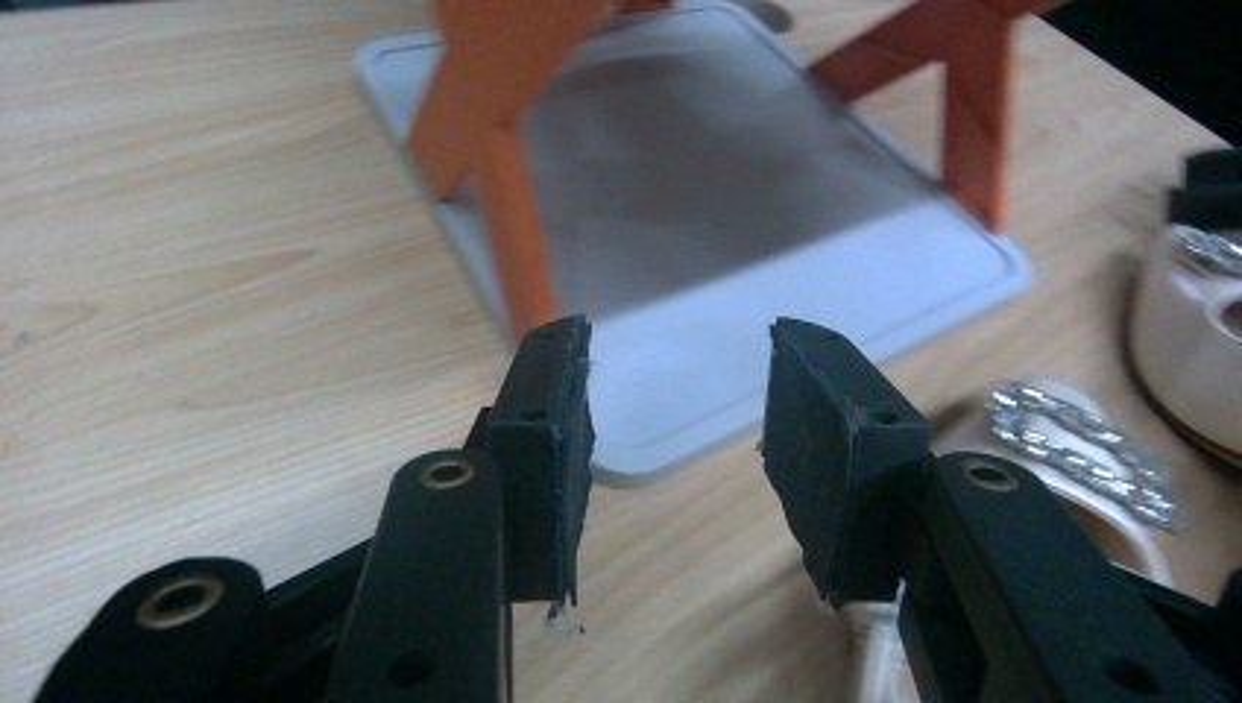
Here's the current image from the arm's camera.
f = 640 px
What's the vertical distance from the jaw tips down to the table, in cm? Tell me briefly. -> The drop is 10.1 centimeters.
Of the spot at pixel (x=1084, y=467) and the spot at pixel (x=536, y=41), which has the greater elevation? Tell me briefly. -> The spot at pixel (x=536, y=41) is higher.
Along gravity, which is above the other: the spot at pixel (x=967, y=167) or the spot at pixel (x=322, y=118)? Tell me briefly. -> The spot at pixel (x=967, y=167) is higher.
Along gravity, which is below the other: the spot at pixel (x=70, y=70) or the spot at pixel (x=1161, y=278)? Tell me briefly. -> It's the spot at pixel (x=70, y=70).
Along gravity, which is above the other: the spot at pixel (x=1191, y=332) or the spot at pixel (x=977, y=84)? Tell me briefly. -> It's the spot at pixel (x=977, y=84).
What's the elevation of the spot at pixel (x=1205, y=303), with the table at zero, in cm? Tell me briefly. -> It's 3.3 centimeters up.
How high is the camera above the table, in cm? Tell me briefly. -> The camera is at 19.5 centimeters.
